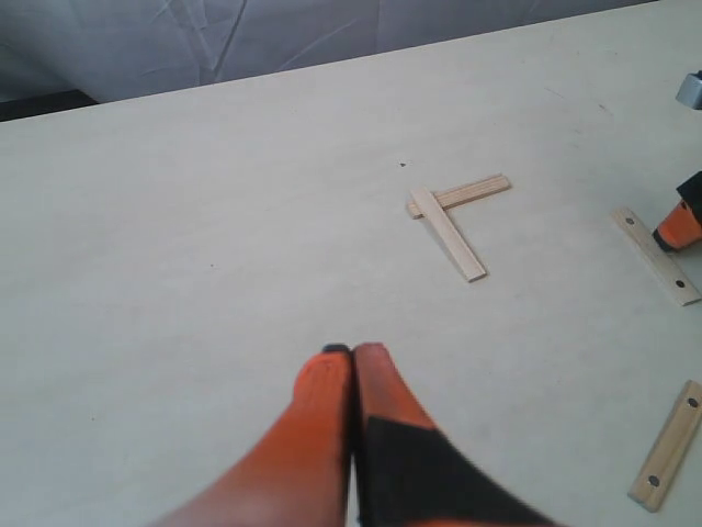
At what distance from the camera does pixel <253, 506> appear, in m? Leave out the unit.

0.061

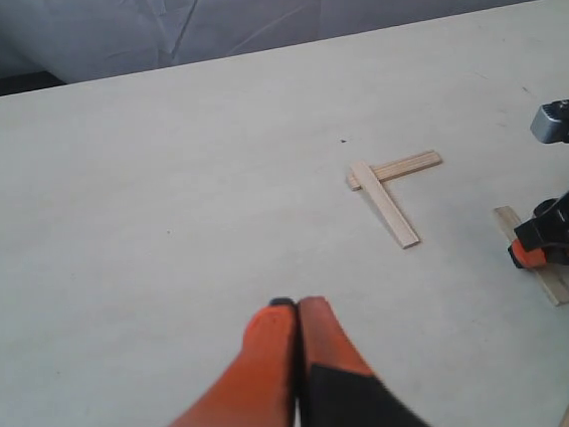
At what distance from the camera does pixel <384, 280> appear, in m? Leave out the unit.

0.463

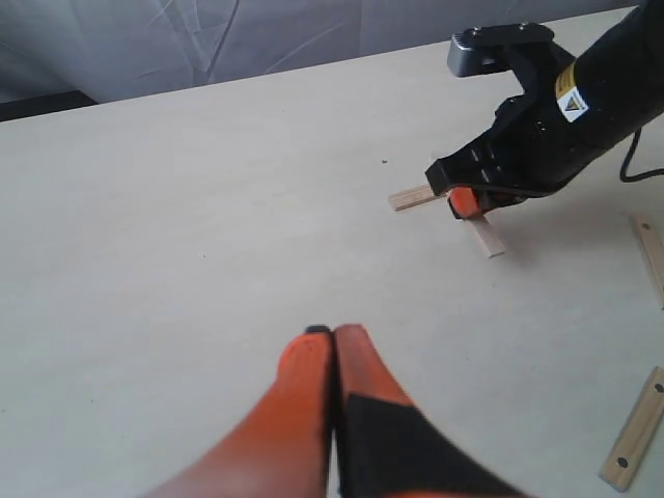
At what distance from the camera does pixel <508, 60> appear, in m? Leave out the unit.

0.351

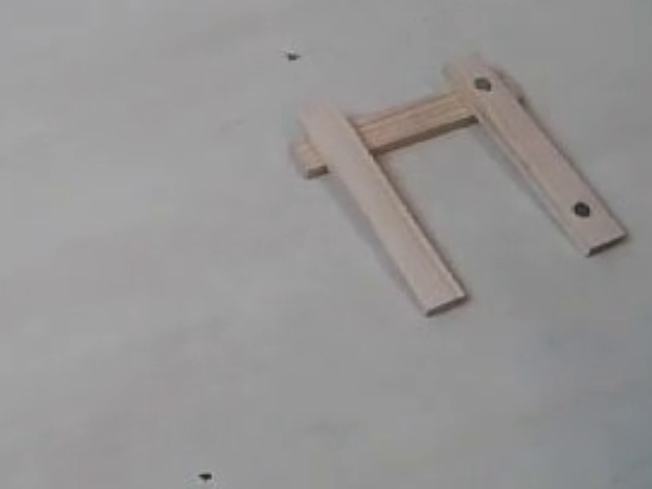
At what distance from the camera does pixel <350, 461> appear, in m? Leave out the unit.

0.446

